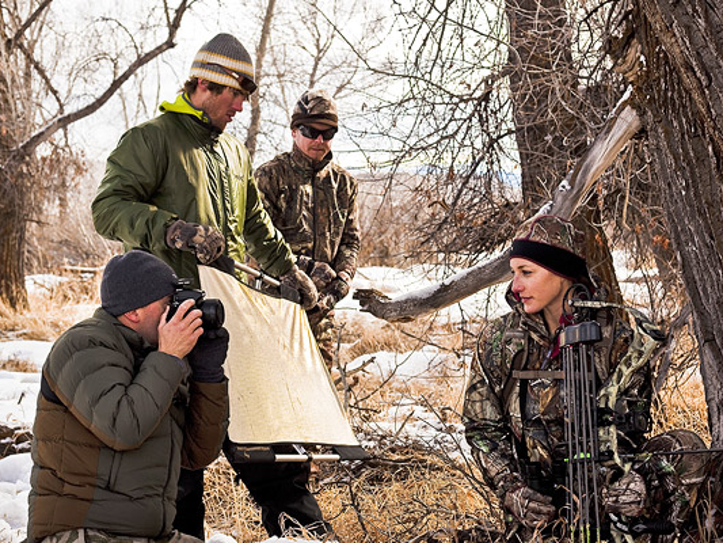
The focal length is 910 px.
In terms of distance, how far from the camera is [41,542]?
2756 mm

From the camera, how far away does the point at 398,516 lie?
4.22 metres

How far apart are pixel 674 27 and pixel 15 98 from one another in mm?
13476

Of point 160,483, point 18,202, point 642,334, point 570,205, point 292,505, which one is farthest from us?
point 18,202

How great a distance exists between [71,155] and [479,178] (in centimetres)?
1148

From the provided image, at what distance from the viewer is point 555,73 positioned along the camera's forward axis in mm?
5811

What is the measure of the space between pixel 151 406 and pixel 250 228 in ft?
6.90

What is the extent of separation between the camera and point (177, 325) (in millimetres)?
2864

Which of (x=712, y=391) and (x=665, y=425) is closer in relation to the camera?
(x=712, y=391)

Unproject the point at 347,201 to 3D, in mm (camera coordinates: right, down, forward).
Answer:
(-87, -448, 5835)

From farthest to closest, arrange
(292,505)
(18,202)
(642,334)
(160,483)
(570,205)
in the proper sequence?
1. (18,202)
2. (570,205)
3. (292,505)
4. (642,334)
5. (160,483)

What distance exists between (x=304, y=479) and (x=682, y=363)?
3.21m

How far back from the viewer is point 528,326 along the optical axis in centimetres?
352

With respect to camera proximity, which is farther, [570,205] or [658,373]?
[658,373]

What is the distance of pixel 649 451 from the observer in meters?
3.46

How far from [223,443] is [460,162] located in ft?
12.1

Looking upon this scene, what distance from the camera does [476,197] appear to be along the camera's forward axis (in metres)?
6.94

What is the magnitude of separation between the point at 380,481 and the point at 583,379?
2855 millimetres

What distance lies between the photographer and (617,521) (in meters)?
3.26

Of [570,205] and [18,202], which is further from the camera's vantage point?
[18,202]

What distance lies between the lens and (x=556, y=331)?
11.4 ft

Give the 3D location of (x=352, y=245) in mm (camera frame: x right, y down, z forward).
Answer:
(-62, -171, 5894)

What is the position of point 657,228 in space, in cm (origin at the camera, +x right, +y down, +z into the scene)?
(229, -33, 705)
